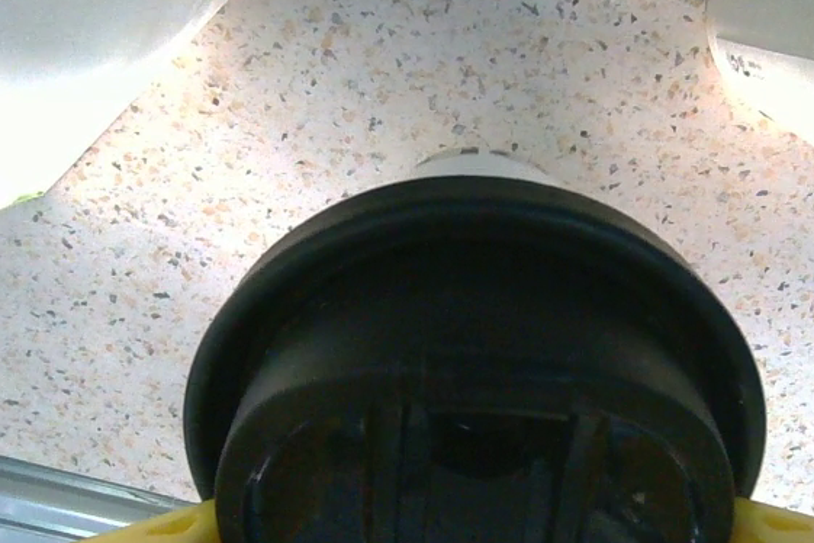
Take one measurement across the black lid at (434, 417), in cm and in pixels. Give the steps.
True span: about 8.9 cm
Edge pixels: (186, 417), (762, 417)
Span in the image = 762 - 186 = 576 px
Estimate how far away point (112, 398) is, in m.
0.22
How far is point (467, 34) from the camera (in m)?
0.16
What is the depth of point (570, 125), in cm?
17.0
